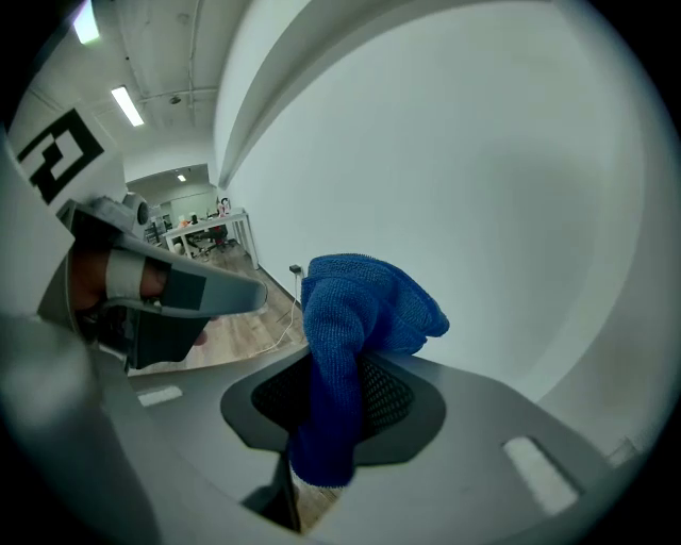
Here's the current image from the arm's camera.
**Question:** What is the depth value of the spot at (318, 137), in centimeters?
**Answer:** 50.3

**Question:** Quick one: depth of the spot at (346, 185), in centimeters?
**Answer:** 49.7

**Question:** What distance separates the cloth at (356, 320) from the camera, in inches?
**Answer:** 3.7

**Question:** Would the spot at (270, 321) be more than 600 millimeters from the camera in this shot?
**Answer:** yes

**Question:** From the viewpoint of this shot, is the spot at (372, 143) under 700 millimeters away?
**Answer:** yes

